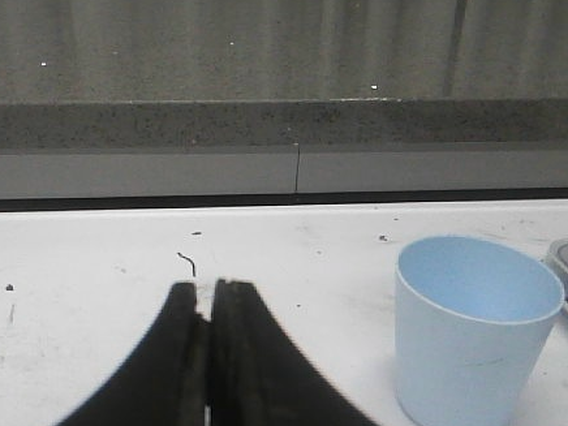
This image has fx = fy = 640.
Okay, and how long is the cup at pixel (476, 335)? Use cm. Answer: around 10.3cm
